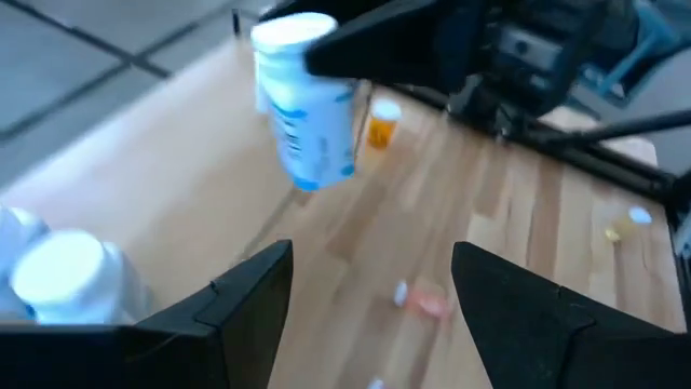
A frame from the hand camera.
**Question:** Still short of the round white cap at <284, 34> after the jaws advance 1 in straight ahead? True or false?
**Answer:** True.

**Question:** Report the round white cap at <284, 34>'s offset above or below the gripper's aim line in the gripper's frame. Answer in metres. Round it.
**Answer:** up by 0.07

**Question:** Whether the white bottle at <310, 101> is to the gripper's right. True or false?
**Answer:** False.

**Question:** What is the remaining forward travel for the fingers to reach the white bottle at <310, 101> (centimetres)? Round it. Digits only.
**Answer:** 7

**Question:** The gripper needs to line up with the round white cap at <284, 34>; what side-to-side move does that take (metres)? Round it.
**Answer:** left by 0.04

